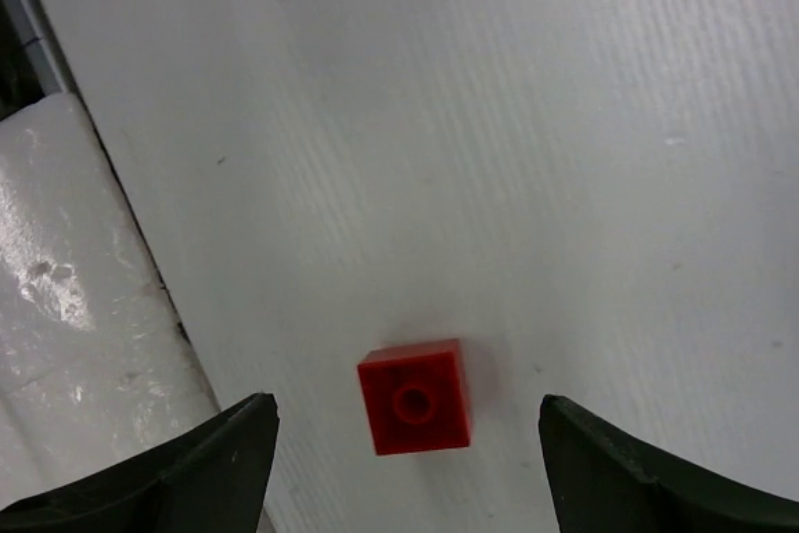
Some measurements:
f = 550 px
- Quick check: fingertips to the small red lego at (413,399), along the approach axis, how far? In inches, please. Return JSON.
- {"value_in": 0.7}
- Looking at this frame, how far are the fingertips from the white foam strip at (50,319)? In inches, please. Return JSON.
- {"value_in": 6.4}
